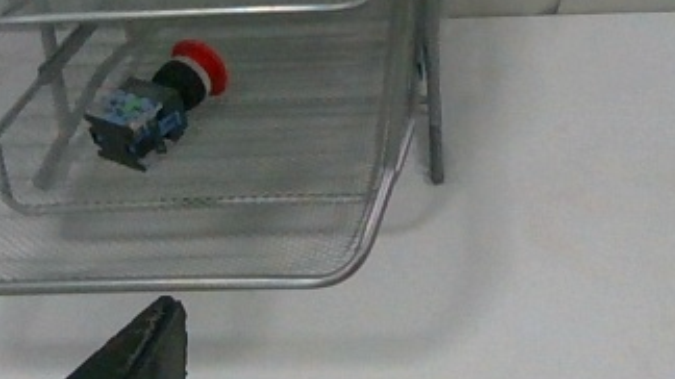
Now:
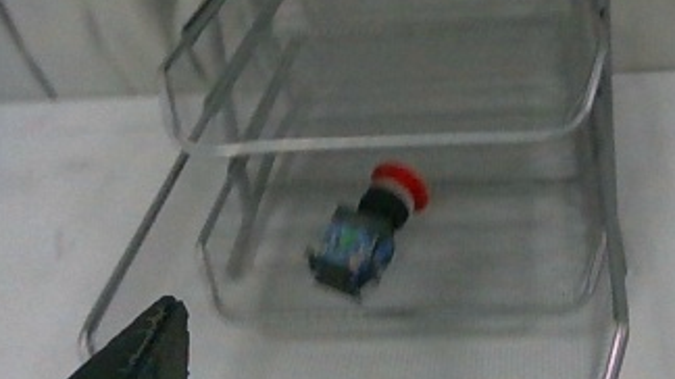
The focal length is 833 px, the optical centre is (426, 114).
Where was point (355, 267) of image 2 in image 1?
[136, 131]
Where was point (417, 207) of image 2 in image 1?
[215, 88]
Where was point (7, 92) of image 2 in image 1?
out of view
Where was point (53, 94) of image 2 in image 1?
out of view
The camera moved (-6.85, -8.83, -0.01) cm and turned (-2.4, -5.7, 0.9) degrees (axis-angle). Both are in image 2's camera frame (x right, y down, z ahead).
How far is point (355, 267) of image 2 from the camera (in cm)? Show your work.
In image 1: (136, 131)
Lens distortion: small
Corrected for the turn = (136, 131) rotated by (2.4, 5.7, -0.9) degrees = (226, 100)
Parallax in y = 100 - 267 = -167 px
Pixels from centre = 100 - 114 = -14 px
Depth = (focal length * move down - pixels from centre * move ahead) / parallax = (833 * (-8.83) - (-14) * (-0.01)) / (-167) = (-7355.39 - 0.14) / (-167) = -7355.53 / (-167) = 44.0 cm
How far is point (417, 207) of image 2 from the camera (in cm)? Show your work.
In image 1: (215, 88)
Lens distortion: small
Corrected for the turn = (215, 88) rotated by (2.4, 5.7, -0.9) degrees = (300, 56)
Parallax in y = 56 - 207 = -151 px
Pixels from centre = 56 - 114 = -58 px
Depth = (focal length * move down - pixels from centre * move ahead) / parallax = (833 * (-8.83) - (-58) * (-0.01)) / (-151) = (-7355.39 - 0.58) / (-151) = -7355.97 / (-151) = 48.7 cm
